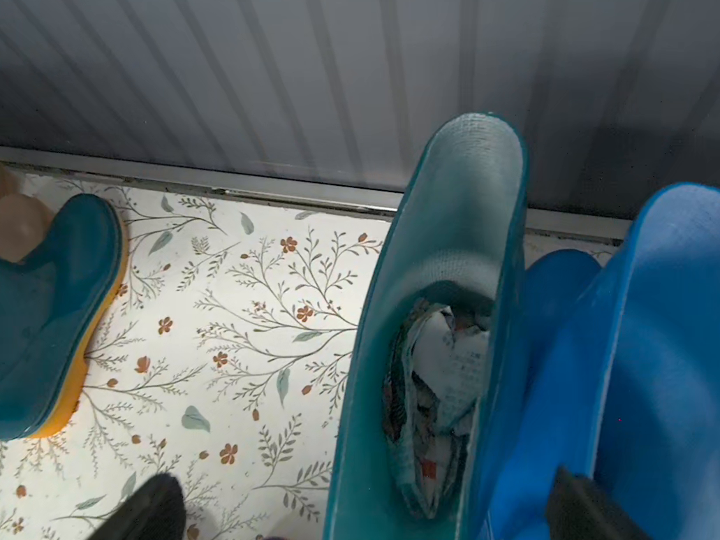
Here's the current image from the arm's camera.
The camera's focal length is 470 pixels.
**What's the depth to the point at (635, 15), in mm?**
278 mm

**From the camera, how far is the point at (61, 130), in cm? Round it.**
59 cm

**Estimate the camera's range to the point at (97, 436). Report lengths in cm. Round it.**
46 cm

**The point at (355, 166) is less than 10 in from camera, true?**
No

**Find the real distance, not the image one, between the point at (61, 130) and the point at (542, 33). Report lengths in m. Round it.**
0.57 m

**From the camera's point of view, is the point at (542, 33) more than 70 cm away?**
No

